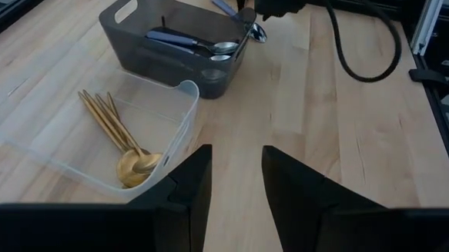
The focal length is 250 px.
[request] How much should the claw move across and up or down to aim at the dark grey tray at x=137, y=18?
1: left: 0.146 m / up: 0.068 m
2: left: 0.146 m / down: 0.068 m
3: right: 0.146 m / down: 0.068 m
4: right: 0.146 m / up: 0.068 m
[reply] 1
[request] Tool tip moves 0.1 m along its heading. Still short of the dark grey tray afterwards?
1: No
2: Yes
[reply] 2
